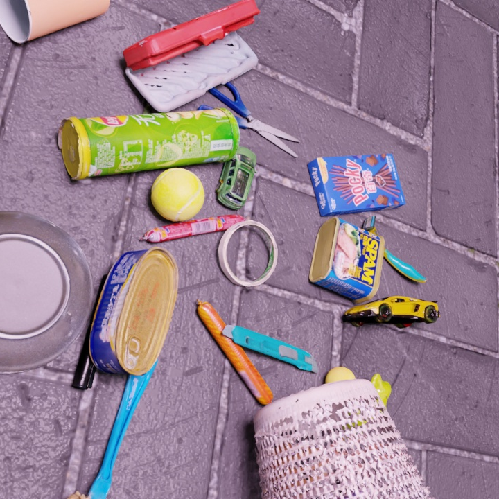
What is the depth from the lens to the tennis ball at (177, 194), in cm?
78.3
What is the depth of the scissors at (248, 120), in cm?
90.6
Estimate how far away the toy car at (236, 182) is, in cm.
85.6
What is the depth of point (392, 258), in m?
0.954
